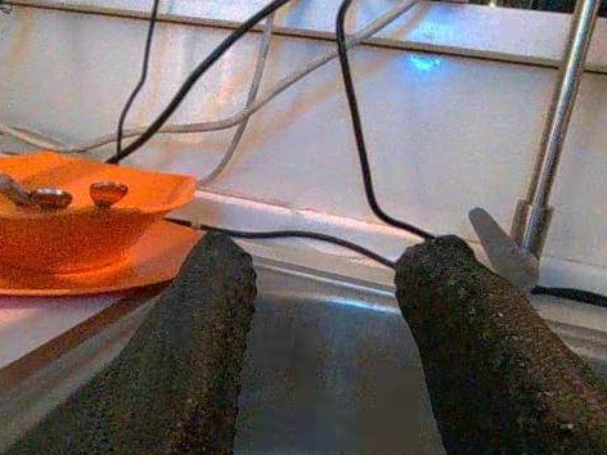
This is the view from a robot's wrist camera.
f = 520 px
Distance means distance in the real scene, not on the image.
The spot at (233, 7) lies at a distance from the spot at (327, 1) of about 3.4 inches.
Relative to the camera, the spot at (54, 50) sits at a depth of 20.6 inches.
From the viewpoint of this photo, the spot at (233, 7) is 18.1 inches away.
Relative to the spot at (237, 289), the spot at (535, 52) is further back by 12.9 inches.
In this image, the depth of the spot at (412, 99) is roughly 18.0 inches.
